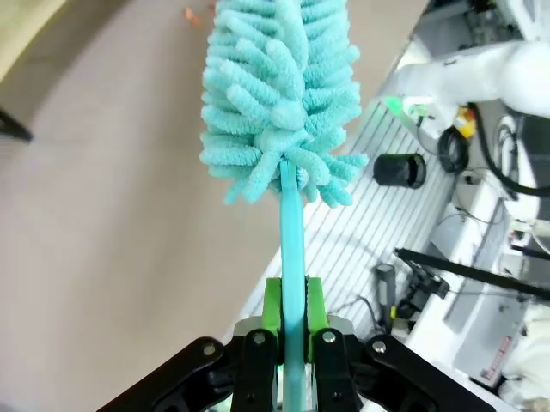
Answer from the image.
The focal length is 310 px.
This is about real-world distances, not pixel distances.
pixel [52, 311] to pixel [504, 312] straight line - 1.128 m.
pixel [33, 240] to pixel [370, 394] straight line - 0.408 m.
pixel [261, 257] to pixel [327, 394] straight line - 0.383 m.
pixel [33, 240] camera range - 0.311 m.
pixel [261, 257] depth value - 0.459 m.
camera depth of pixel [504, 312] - 0.763 m.
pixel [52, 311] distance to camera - 0.330 m.
